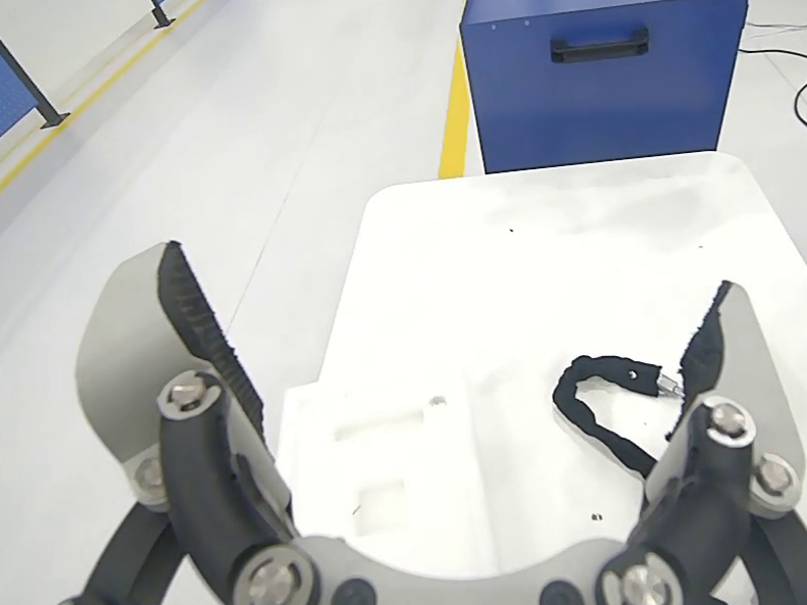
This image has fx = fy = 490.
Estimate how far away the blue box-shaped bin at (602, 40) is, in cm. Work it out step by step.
Real span ≈ 40.2 cm
Edge pixels: (464, 53), (744, 23)
Span in pixels = √((744 − 464)² + (53 − 23)²) = 282 px
Depth = focal length × real span ÷ span in pixels = 490 × 40.2 ÷ 282 = 69.9 cm
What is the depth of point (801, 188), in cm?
148.9
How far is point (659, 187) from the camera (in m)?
0.725
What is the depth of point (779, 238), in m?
0.619
